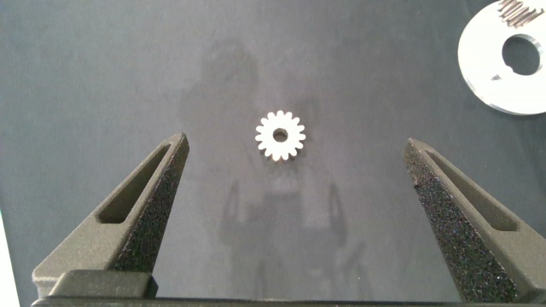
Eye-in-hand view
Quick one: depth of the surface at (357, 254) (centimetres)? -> 30 centimetres
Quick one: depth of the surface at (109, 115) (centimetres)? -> 31 centimetres
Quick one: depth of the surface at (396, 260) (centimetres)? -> 29 centimetres
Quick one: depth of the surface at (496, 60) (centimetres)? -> 32 centimetres
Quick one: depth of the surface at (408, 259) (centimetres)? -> 29 centimetres
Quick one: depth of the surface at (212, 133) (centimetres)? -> 31 centimetres
